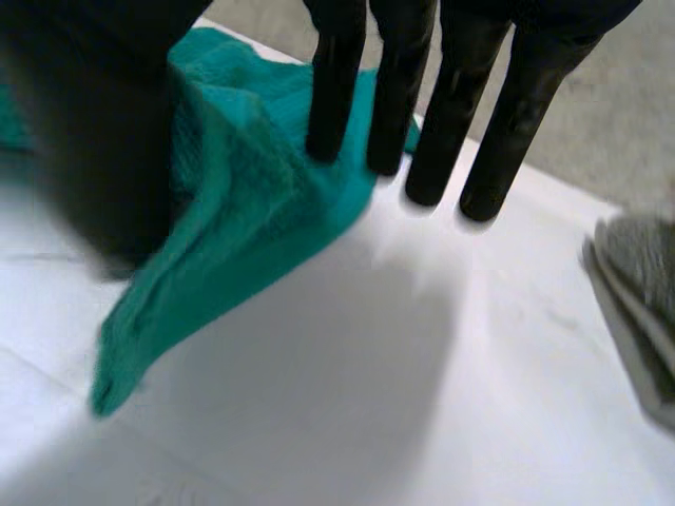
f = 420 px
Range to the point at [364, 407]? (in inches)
Its depth is about 5 in.
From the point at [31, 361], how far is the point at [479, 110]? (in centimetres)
Straight line: 55 cm.
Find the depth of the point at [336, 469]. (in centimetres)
The camera is 11 cm from the point at [336, 469].
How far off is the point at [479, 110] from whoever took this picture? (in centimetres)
Estimated at 54 cm.
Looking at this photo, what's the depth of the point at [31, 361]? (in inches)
The camera is 4 in from the point at [31, 361].
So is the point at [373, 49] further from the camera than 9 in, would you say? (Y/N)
Y
